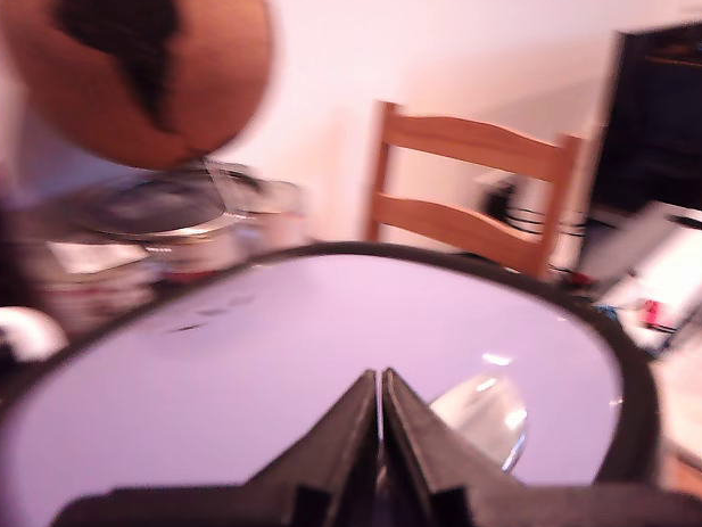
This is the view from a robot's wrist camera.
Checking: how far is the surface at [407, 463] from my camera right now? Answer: The camera is separated from the surface at [407, 463] by 0.09 m.
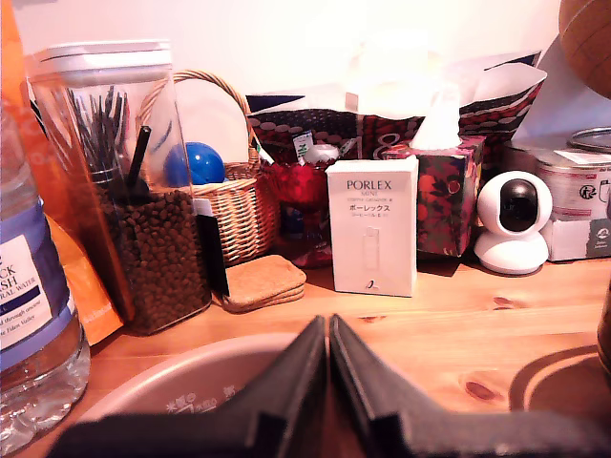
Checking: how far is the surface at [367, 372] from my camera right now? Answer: The camera is separated from the surface at [367, 372] by 0.09 m.
